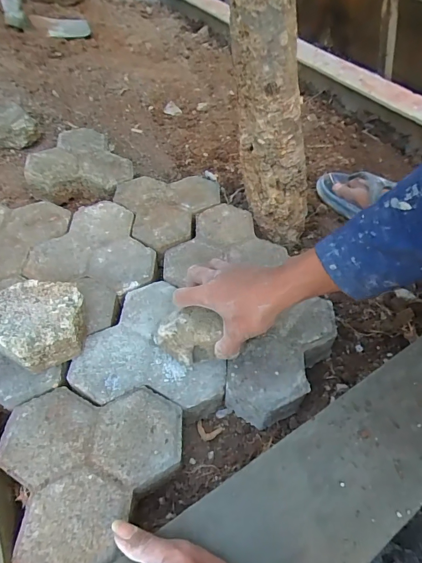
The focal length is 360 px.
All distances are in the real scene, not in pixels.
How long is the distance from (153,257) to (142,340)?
0.15 m

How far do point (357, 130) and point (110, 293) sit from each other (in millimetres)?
770

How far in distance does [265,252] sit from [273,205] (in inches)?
3.40

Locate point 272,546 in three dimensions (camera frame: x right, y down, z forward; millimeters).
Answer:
(54, 233, 316)

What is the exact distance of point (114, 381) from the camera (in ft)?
1.43

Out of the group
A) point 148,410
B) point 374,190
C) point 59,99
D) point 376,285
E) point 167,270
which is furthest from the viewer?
point 59,99

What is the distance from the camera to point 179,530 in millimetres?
320

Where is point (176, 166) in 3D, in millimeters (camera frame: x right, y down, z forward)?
(-80, -266, 830)

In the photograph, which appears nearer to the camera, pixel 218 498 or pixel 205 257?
pixel 218 498

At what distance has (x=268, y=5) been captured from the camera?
1.406ft

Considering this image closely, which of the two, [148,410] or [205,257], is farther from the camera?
[205,257]

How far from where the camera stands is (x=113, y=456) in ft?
1.24

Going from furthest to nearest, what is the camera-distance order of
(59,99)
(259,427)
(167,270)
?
(59,99)
(167,270)
(259,427)

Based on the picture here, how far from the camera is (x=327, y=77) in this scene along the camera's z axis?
0.97 metres

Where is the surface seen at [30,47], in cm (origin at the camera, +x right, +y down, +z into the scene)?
(-57.9, -75.0, 115.4)

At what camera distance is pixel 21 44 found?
117.2 cm

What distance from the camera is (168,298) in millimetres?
521

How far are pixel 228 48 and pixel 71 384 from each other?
129.5 centimetres

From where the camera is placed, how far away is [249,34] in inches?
18.00

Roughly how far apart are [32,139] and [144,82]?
1.490 feet

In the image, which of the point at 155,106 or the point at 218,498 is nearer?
the point at 218,498

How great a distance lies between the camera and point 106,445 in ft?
1.26

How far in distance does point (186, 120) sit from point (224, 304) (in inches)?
29.46
